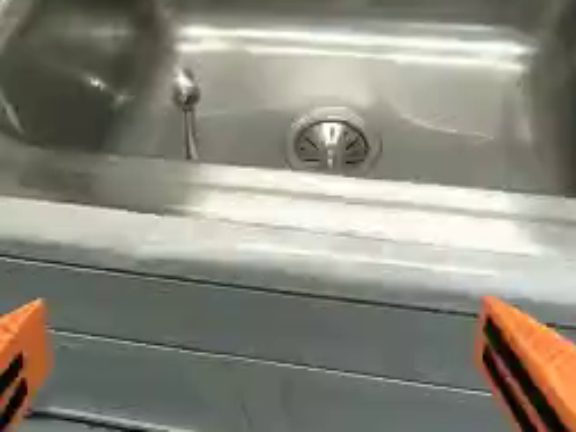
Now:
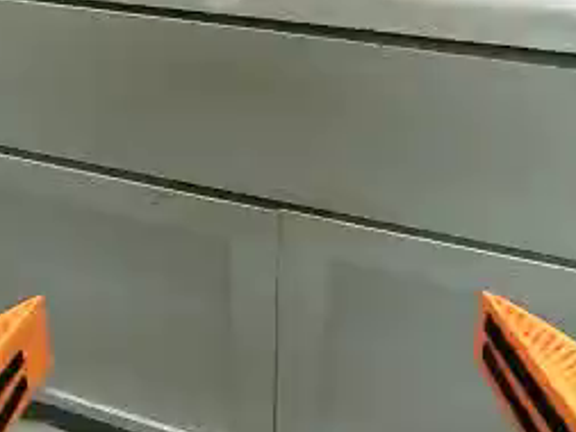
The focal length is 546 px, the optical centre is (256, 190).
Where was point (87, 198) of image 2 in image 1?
hidden
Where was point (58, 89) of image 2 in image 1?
out of view
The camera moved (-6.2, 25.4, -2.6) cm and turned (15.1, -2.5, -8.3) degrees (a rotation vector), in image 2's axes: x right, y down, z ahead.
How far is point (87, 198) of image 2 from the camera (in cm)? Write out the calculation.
In image 1: hidden, so can't triangulate
Estimated depth ≈ 54.2 cm
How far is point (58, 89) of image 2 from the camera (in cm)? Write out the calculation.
In image 1: out of view, so can't triangulate
Estimated depth ≈ 45.6 cm
